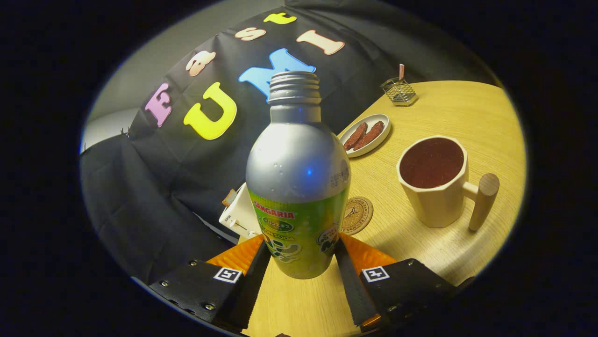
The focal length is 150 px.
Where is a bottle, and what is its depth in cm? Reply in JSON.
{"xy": [298, 187], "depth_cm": 7.2}
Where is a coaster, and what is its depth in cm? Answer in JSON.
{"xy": [357, 215], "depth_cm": 24.4}
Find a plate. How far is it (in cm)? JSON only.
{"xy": [377, 140], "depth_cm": 34.6}
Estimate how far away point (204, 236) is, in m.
0.65
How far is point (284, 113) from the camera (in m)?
0.07
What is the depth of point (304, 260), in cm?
10.4
